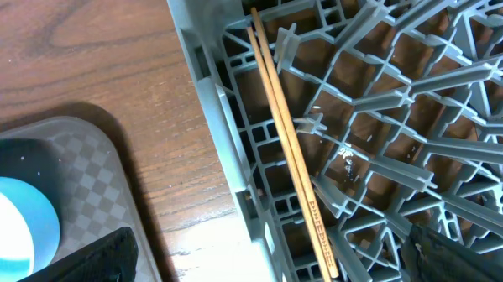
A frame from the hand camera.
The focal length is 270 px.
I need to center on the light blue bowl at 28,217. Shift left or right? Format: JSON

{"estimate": "left"}

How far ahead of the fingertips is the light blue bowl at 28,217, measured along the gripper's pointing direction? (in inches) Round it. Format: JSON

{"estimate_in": 4}

